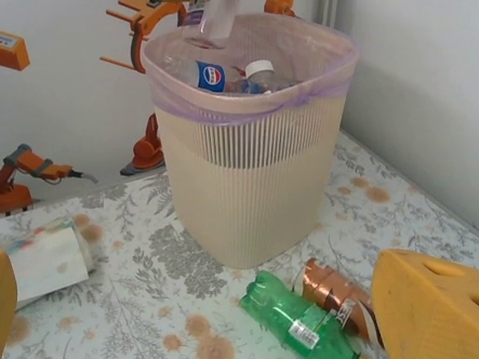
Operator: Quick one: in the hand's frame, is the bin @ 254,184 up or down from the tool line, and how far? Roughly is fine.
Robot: 24 centimeters down
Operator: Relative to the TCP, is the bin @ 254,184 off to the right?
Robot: Yes
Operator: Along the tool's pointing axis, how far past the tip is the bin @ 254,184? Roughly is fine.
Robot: Around 37 centimeters
